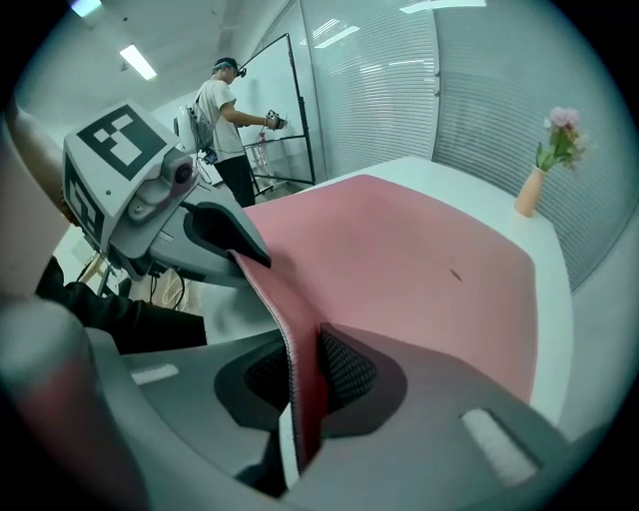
Q: Could you estimate how far the surface at (420, 179) is from the camera?
[A] 0.671m
[B] 0.091m
[C] 0.345m
[D] 0.177m
A: C
Q: farther from camera: the surface at (180, 285) or the surface at (430, 305)?
[A] the surface at (430, 305)
[B] the surface at (180, 285)
A: B
Q: what depth is the surface at (332, 157) at
[A] 0.798m
[B] 1.359m
A: B
Q: Could you check if the surface at (413, 247) is closer to the camera than 0.077m?
[A] No
[B] Yes
A: A
Q: Tell me the distance from the viewpoint to the surface at (236, 280).
[A] 0.118m
[B] 0.061m
[C] 0.230m
[D] 0.031m
A: A
